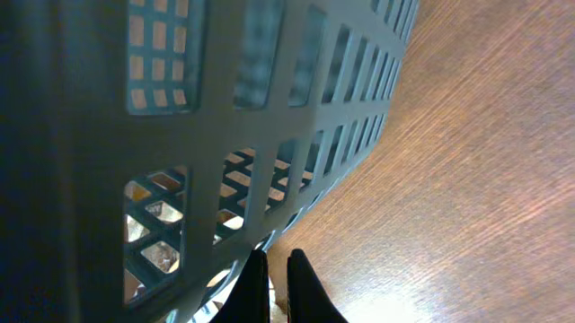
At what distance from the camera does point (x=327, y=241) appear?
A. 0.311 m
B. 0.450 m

A

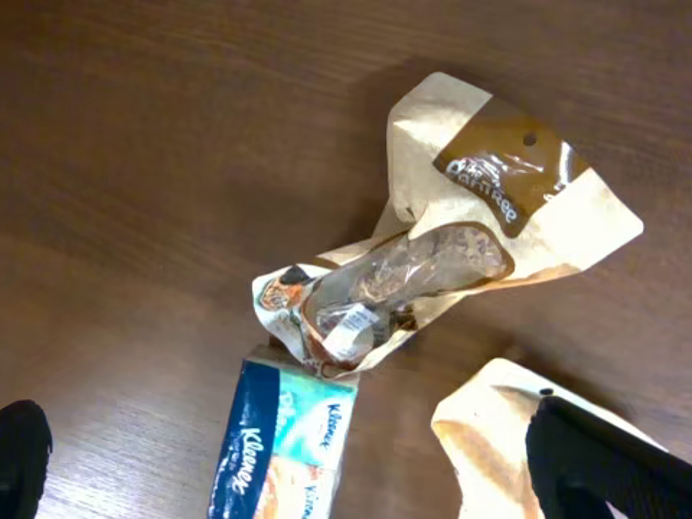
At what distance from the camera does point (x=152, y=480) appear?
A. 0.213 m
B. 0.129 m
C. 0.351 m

C

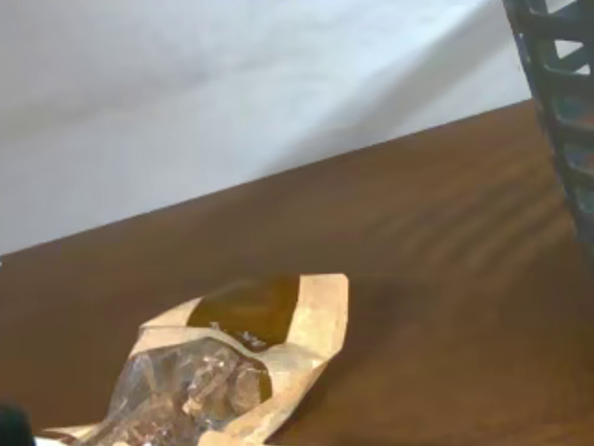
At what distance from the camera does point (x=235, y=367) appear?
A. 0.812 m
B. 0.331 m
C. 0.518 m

B

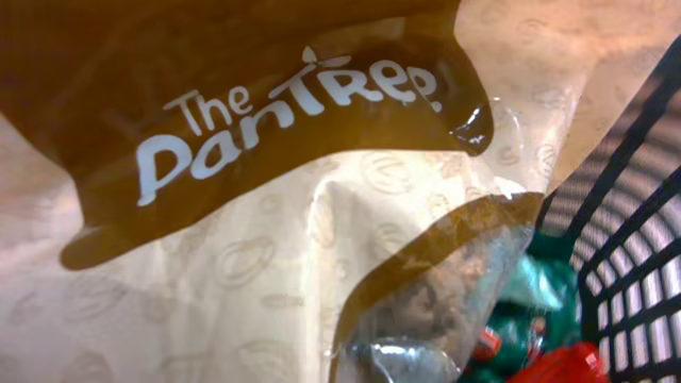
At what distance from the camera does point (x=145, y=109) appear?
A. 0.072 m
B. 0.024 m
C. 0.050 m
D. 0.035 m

A

